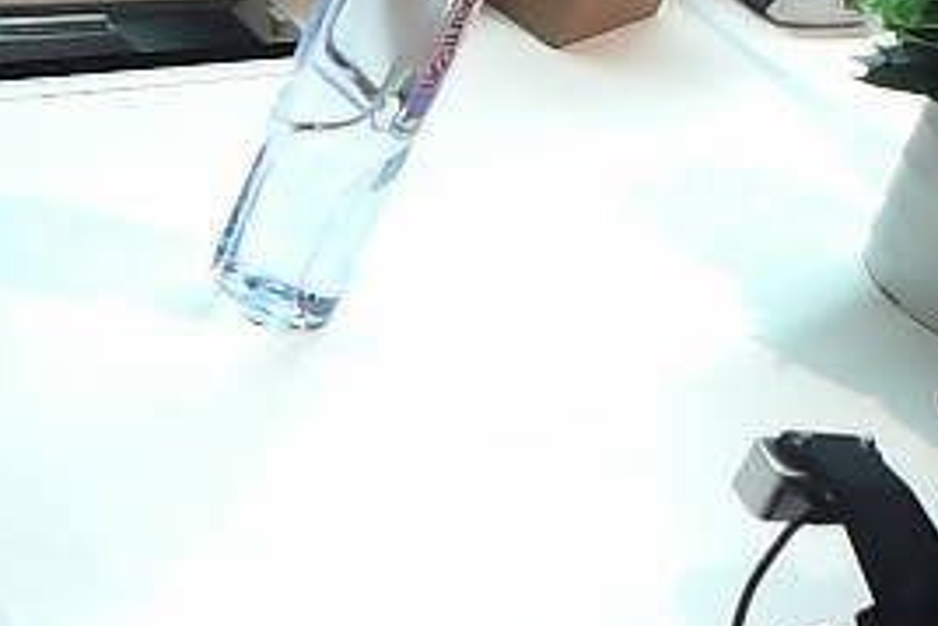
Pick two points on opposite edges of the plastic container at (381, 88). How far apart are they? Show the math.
Physical size: about 6.0 cm
Edge pixels: (299, 50), (429, 111)
Apparent size = sqrt((429 - 299)^2 + (111 - 50)^2) = 144 px
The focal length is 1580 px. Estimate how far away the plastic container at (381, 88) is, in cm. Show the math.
Distance = focal length * physical size / apparent size = 1580 * 6.0 / 144 = 65.8 cm
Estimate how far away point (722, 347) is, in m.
0.864
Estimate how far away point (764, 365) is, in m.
0.868
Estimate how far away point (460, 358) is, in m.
0.756
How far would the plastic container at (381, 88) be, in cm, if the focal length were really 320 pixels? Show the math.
Distance = focal length * physical size / apparent size = 320 * 6.0 / 144 = 13.3 cm
